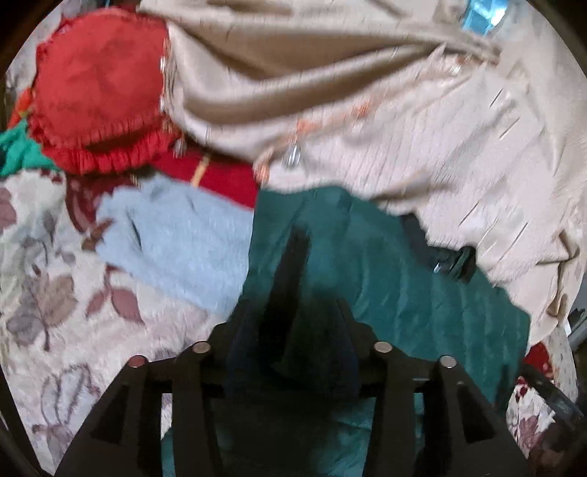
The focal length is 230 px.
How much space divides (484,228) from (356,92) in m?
0.322

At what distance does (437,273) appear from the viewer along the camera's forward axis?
0.248m

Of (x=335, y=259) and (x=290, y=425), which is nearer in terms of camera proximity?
(x=290, y=425)

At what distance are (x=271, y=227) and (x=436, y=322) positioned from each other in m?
0.204

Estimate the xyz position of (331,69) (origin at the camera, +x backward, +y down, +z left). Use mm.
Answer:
(-240, -245, -53)

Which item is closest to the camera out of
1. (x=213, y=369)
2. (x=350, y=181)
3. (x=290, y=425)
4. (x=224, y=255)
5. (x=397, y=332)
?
(x=213, y=369)

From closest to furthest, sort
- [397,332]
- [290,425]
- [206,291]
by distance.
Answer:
[290,425] < [397,332] < [206,291]

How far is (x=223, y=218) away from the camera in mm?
267

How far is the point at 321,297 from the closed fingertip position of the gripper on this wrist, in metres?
0.059

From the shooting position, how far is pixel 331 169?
29.1 cm

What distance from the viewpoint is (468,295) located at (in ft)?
0.823

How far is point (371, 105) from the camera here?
0.876 ft

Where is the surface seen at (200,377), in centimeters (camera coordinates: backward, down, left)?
(-6.1, 4.3, 3.1)

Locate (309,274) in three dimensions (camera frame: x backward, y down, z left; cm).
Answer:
(-19.3, 2.4, -1.3)

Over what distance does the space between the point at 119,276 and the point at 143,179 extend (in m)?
0.193

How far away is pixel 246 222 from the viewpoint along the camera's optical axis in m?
0.276

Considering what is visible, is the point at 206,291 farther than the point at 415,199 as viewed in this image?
No

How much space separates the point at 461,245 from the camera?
11.98 inches

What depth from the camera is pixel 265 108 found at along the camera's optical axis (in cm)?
28.4

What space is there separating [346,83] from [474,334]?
15.86 inches

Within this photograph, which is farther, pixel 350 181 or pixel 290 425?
pixel 350 181

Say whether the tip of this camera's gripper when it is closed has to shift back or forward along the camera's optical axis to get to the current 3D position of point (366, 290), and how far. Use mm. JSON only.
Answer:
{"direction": "forward", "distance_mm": 70}

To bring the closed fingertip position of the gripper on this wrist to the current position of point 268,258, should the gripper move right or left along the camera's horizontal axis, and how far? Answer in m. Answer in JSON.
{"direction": "left", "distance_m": 0.023}

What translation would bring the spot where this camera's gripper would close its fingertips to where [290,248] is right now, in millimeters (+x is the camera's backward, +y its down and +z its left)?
(-63, -33, 3)

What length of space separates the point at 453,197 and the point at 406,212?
10.6 centimetres

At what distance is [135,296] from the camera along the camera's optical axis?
0.192 metres

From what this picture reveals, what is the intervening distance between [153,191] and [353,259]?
0.862ft
